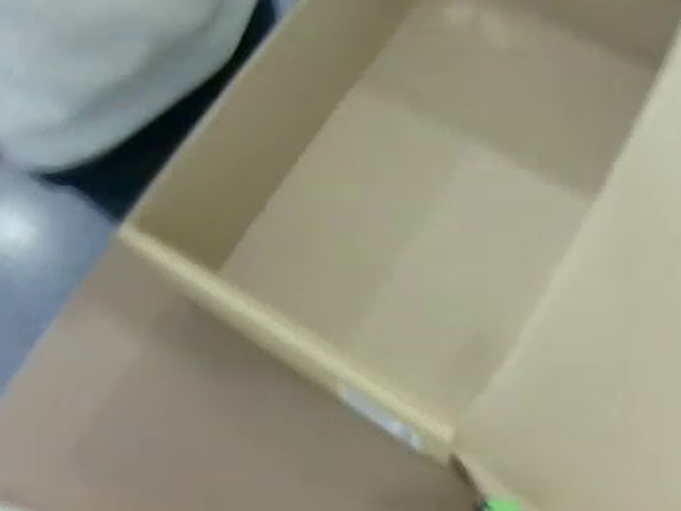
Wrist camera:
Straight-line distance, the spot at (285, 141) to the box at (425, 218)? Use centimeters. Just the number.
Answer:
10.8
Straight-line distance, the spot at (372, 223) to the spot at (251, 425)? Use centimeters. Just the number.
Answer:
15.7
Straight-line distance, the spot at (70, 219) to the spot at (624, 332)? Use centimeters. Just the number.
Answer:
158.2
Straight-line distance, the spot at (577, 89) to the spot at (79, 56)? Use centimeters. Just the number.
Answer:
38.7
What is the depth value of the box at (425, 218)? Use centimeters. Just the number.
Answer:
48.4
